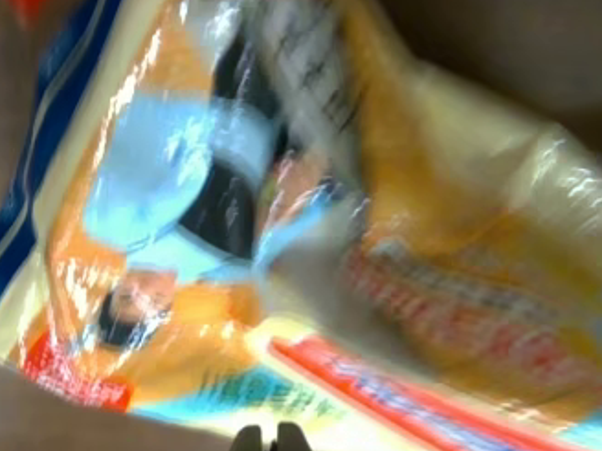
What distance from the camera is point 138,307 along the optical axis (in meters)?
0.115

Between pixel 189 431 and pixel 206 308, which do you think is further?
pixel 189 431

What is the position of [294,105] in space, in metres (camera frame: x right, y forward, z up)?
(-0.001, 0.109, 0.022)

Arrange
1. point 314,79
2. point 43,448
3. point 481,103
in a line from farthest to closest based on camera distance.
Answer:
point 43,448, point 481,103, point 314,79

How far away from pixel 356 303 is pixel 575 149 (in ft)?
0.216

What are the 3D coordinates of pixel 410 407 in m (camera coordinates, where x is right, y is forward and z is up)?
(0.023, 0.126, -0.039)

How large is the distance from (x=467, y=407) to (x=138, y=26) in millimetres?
98

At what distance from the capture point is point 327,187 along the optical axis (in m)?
0.115

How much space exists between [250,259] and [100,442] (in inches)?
4.21

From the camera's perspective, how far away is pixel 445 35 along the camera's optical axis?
126 mm

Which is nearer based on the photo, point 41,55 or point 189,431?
point 41,55

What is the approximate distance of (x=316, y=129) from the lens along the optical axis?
112 millimetres

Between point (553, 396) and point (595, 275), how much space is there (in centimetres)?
3.2

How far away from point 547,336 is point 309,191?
0.210ft

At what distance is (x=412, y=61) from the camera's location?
12.8 cm

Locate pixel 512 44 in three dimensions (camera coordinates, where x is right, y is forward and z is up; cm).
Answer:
(4.5, 12.9, 3.8)

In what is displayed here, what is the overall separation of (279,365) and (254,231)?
0.099ft

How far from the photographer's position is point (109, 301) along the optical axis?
114 mm

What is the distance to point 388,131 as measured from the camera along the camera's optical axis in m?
0.121

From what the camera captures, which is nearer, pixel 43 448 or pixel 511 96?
pixel 511 96

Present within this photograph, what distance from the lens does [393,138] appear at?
122mm

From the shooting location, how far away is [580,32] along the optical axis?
12.9cm

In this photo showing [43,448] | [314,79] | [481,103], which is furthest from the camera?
[43,448]
